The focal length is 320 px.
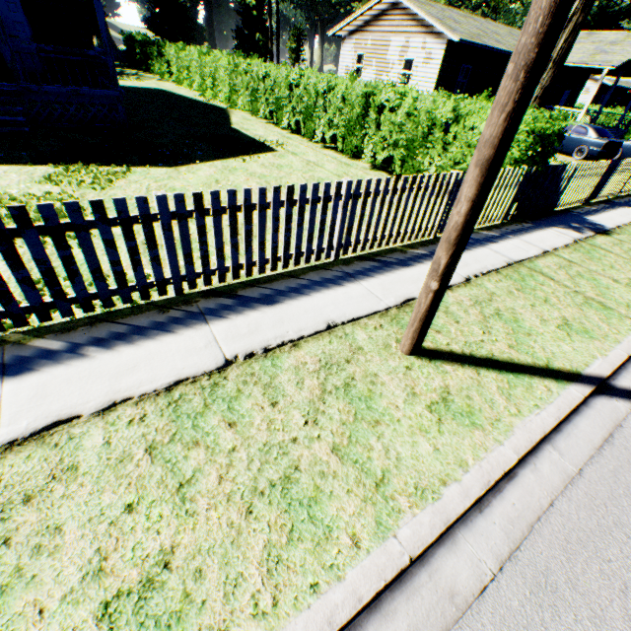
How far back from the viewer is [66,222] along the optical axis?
2.98 meters

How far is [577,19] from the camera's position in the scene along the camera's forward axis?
763 centimetres

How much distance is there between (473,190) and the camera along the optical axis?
2.43m

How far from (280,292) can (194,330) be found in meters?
1.24

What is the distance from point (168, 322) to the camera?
11.6 feet

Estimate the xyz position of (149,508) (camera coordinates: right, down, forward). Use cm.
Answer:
(-111, 129, 210)

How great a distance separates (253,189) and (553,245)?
6.80 metres

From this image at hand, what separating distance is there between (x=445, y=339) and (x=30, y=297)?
177 inches

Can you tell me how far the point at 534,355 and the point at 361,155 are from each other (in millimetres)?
9509

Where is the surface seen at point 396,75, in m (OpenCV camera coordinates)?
(5.58, -16.47, 21.64)

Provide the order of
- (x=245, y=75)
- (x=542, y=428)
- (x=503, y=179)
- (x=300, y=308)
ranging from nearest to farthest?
1. (x=542, y=428)
2. (x=300, y=308)
3. (x=503, y=179)
4. (x=245, y=75)

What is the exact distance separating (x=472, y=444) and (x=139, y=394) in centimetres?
295

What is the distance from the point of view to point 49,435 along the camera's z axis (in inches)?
94.7

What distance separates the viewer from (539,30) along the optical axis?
73.0 inches

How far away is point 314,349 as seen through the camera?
11.3 ft

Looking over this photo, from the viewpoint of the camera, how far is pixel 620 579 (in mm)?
2191

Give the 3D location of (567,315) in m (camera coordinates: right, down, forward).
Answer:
(3.66, -0.01, 4.59)

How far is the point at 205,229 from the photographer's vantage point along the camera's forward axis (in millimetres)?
3729

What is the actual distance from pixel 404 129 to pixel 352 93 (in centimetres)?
277

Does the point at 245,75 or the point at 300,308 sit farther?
the point at 245,75

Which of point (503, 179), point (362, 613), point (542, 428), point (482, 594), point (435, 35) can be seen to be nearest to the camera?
point (362, 613)

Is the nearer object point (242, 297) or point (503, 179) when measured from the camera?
point (242, 297)
